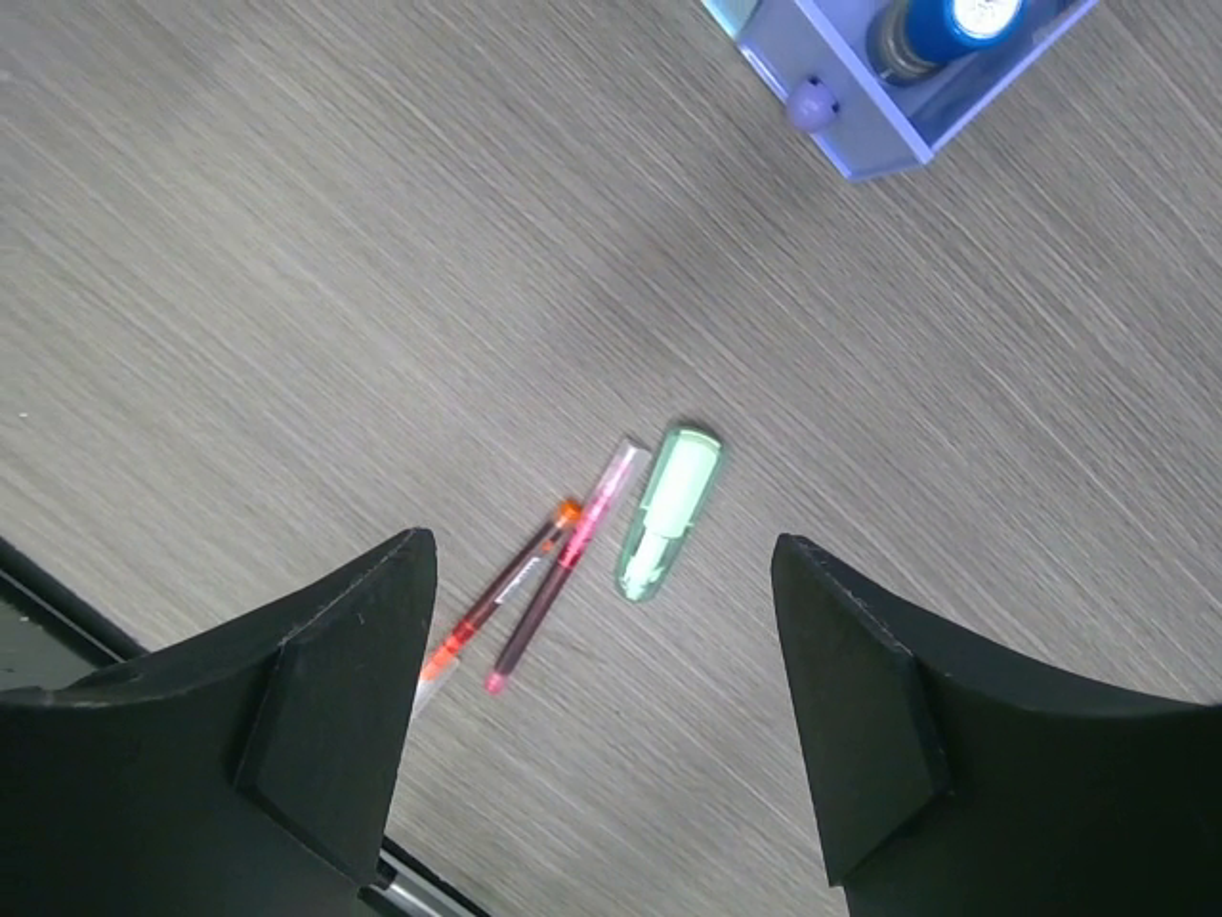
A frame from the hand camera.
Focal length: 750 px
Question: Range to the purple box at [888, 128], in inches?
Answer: Its depth is about 9.5 in.

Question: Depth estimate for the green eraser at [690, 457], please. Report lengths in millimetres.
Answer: It's 327 mm away.

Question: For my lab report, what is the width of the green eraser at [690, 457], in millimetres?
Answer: I'd put it at 25 mm.

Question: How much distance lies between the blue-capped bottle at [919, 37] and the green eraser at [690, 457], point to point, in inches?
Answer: I get 7.0 in.

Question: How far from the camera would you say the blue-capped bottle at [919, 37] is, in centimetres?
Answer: Roughly 26.2 cm from the viewpoint.

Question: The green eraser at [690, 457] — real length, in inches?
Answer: Roughly 3.4 in at its longest.

